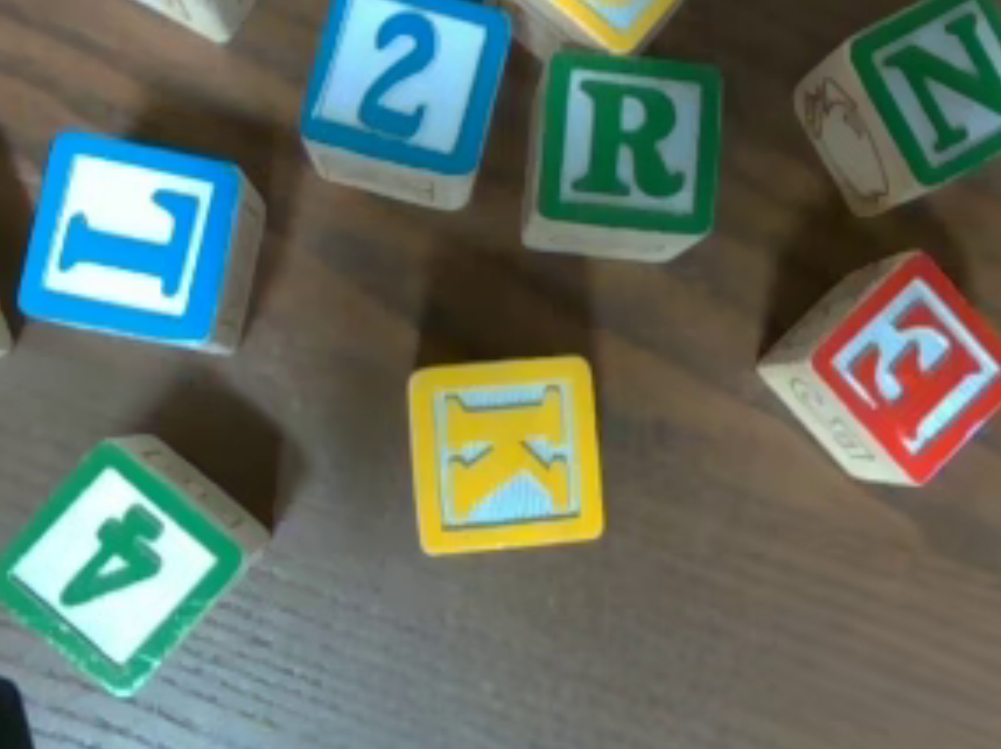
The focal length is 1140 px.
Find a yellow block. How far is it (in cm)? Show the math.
Location: (502, 414)
Edges: (498, 365), (513, 547)
Size in the image = √((513 − 498)² + (547 − 365)²) = 183 px
Real size ≈ 2.9 cm
Depth = focal length × real size ÷ size in the image = 1140 × 2.9 ÷ 183 = 18.1 cm
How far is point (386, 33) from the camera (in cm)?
18.7
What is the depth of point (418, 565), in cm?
21.2
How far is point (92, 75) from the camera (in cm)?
21.1
